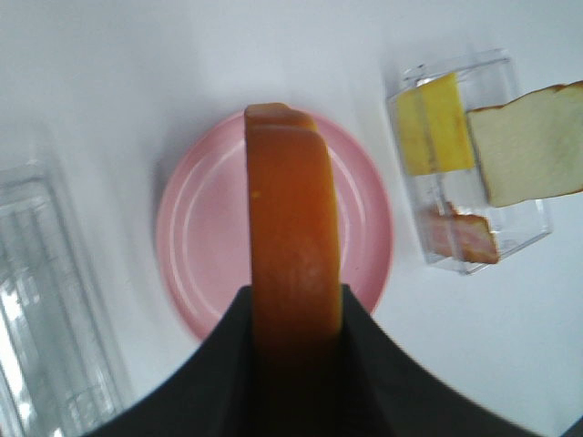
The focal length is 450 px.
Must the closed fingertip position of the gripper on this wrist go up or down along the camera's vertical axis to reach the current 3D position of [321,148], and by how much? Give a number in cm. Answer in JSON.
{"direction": "up", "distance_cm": 4.3}

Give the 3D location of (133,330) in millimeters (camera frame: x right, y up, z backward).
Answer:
(-114, -96, -331)

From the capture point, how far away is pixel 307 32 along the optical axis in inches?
16.29

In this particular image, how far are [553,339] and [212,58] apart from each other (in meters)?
0.500

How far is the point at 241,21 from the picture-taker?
386 millimetres

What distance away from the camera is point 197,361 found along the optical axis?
0.081m

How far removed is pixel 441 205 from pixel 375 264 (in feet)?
0.272

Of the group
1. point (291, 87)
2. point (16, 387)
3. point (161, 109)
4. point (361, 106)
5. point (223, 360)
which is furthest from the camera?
point (361, 106)

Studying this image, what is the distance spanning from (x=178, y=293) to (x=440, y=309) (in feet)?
0.897

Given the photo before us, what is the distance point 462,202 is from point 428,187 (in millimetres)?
82

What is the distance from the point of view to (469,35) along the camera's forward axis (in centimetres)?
50.6

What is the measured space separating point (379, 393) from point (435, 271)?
421 millimetres

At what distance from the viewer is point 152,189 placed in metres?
0.345

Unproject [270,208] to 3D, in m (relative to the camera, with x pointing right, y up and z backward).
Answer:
(-0.004, -0.002, -0.089)

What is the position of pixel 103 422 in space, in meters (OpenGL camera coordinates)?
(-0.130, -0.157, -0.317)

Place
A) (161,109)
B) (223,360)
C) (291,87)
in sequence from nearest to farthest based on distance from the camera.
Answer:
(223,360) → (161,109) → (291,87)

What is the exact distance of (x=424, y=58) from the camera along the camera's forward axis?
0.474 meters

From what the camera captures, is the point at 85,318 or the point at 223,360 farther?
the point at 85,318

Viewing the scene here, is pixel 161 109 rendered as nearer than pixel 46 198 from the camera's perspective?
No

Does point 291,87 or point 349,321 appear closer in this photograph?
point 349,321

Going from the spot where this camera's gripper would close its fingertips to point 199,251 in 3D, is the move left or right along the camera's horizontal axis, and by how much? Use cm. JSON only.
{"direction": "left", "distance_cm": 7.1}

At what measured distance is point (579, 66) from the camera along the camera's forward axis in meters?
0.592

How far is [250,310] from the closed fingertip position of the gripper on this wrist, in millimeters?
22

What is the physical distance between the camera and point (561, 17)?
58.3 cm

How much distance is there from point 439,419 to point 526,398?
0.548 metres

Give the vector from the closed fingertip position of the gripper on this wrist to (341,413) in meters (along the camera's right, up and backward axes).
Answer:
(0.010, -0.012, 0.029)

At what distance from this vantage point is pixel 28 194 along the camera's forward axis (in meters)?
0.309
